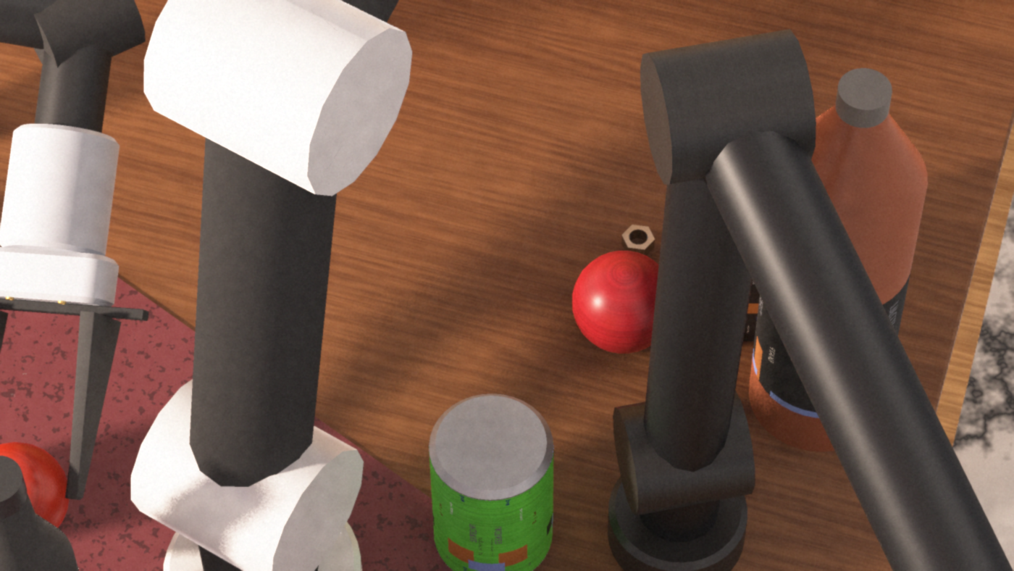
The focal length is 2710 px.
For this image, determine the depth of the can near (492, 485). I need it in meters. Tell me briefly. Estimated at 1.59 m.
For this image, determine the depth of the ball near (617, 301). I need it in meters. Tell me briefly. Estimated at 1.72 m.
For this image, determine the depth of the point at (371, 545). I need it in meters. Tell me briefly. Estimated at 1.69 m.
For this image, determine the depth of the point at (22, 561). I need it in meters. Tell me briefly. Estimated at 1.49 m.
